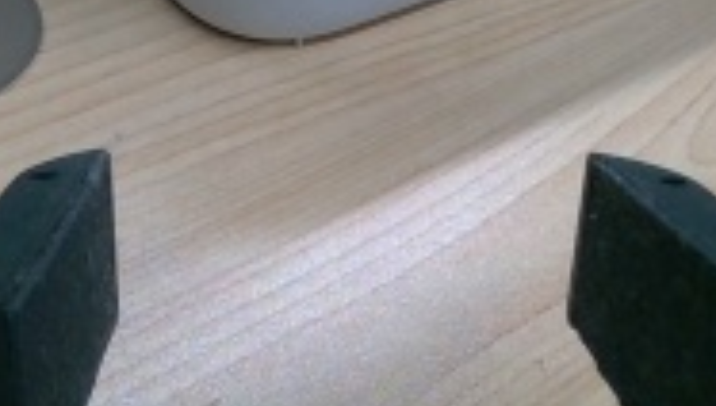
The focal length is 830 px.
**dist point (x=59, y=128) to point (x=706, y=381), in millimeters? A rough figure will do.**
126 millimetres

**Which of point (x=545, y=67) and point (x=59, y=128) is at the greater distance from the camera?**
point (x=545, y=67)

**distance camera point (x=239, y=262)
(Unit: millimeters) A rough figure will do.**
150 millimetres

